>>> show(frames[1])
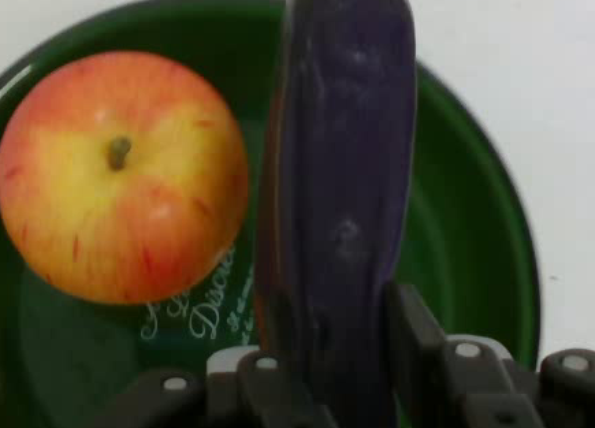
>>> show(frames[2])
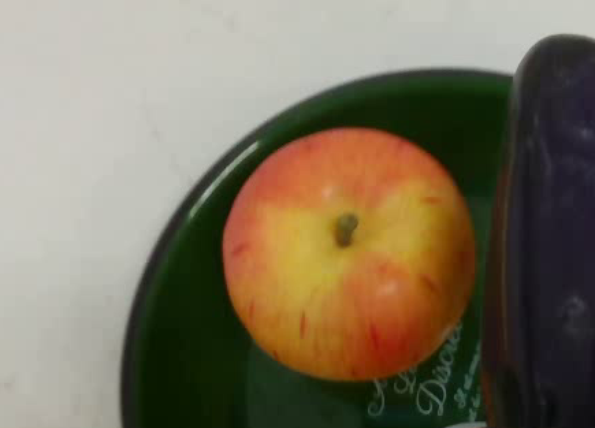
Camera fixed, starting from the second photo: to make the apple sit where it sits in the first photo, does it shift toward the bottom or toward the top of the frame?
toward the top
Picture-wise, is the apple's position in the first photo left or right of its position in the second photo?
left
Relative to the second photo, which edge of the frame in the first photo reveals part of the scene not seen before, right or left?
right
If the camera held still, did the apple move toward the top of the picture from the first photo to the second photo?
no
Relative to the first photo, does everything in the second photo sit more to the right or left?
right
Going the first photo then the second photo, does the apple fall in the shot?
yes
